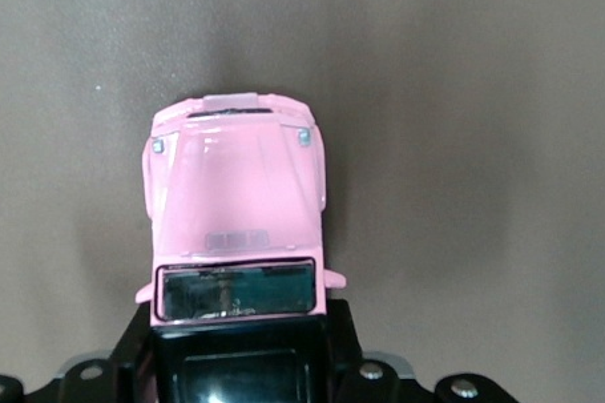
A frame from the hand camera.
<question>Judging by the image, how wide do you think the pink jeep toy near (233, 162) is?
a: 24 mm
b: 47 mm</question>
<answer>b: 47 mm</answer>
